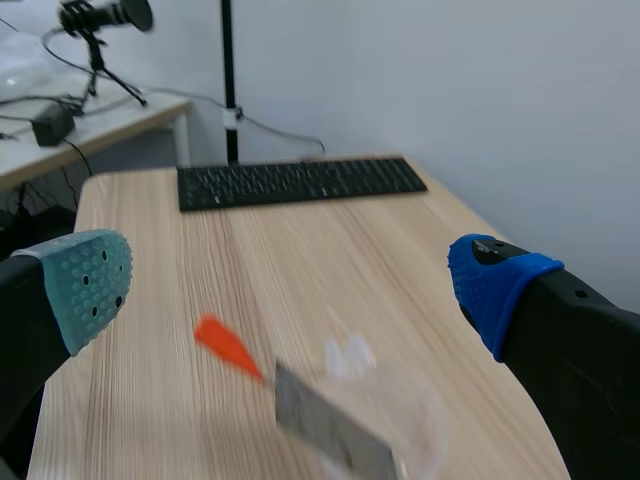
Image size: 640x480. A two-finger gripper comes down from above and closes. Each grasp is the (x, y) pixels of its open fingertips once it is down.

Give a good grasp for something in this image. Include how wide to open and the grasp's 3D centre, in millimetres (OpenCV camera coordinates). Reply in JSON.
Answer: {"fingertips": [[334, 341], [386, 378]], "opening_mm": 64, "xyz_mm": [33, 120, 385]}

